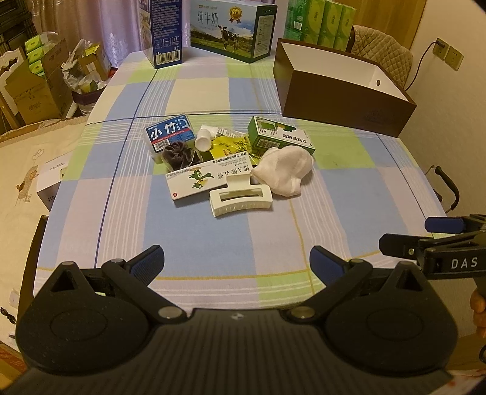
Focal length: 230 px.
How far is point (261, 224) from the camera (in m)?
0.323
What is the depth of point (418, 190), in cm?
39.2
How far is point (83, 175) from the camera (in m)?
0.349
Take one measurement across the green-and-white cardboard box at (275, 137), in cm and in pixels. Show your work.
Actual size ~ 12.3 cm
Edge pixels: (247, 130), (314, 147)
Size in the image = sqrt((314 - 247)**2 + (147 - 130)**2) = 69 px
